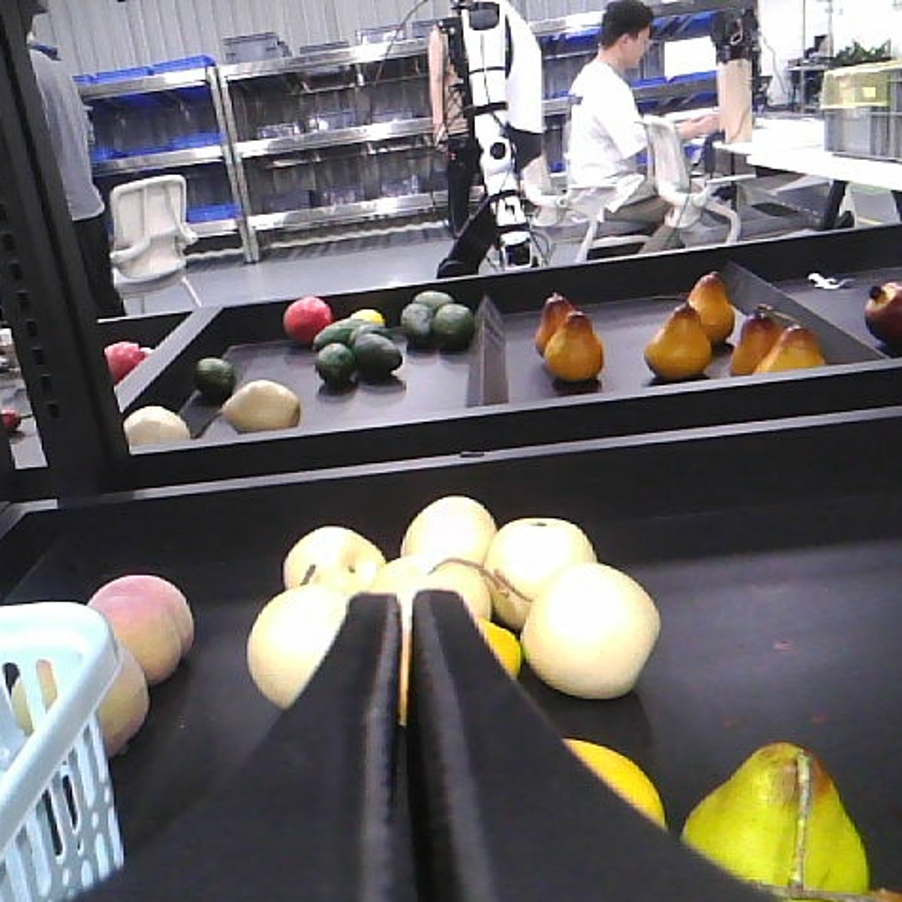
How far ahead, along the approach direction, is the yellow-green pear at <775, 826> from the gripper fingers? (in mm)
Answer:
196 mm
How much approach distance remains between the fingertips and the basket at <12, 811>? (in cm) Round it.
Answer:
16 cm
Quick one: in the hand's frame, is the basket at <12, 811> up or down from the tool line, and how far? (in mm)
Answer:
down by 174 mm
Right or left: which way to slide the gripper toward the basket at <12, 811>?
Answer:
left
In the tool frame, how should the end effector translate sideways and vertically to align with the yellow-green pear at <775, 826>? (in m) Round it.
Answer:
right by 0.15 m, down by 0.22 m
